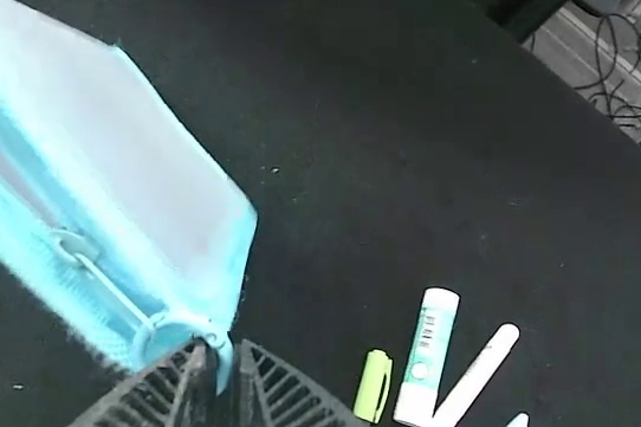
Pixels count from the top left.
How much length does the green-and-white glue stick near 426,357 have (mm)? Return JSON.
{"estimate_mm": 83}

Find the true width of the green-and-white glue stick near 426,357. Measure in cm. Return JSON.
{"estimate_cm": 2.0}

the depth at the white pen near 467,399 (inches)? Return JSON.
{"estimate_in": 12.4}

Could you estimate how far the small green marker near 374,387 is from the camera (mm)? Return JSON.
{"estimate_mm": 309}

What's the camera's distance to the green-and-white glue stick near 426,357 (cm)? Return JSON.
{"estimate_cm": 31.3}

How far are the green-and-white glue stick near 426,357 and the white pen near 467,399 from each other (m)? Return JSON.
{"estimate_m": 0.034}

